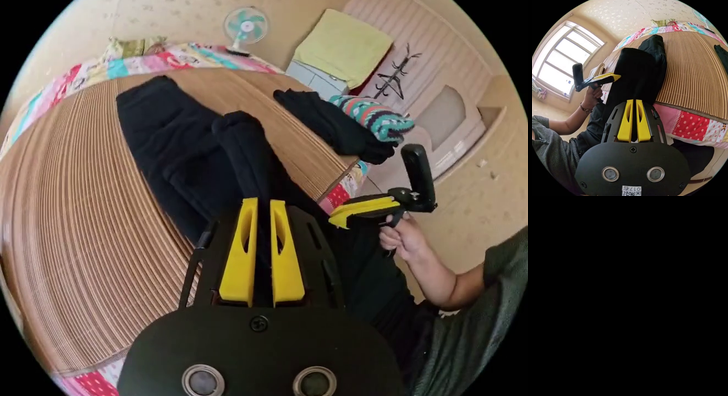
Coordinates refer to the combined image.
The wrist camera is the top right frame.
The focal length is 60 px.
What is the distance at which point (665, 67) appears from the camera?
22.5cm

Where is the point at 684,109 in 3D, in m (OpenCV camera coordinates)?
(0.176, 0.032, 0.151)

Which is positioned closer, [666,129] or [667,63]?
[666,129]

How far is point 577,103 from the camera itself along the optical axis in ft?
4.59

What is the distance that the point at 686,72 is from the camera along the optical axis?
17.9cm

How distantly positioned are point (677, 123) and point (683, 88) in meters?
0.12

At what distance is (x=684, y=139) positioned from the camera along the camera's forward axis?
0.417 ft

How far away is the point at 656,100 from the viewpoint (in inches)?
8.66

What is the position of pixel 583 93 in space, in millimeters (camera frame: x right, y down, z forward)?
(-1306, -148, 1486)

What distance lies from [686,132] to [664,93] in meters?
0.16

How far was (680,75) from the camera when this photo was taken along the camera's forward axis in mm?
190

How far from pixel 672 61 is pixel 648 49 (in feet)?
0.54

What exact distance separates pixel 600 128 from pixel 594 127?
57 millimetres

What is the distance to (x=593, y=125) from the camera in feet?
1.38

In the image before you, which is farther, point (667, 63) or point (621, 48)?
point (621, 48)

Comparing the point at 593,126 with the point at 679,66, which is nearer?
the point at 679,66

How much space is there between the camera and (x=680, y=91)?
17.8 cm
